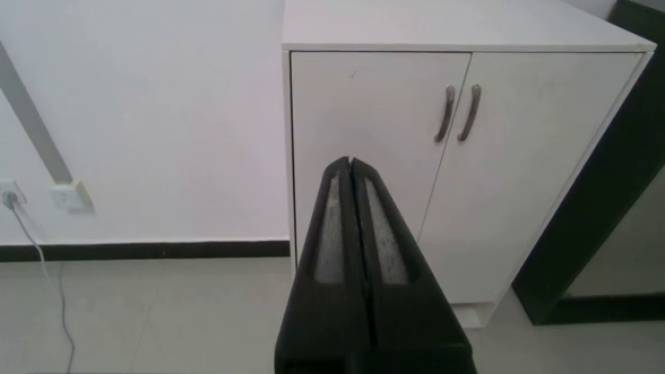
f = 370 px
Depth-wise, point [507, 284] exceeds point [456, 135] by 11.2 inches.
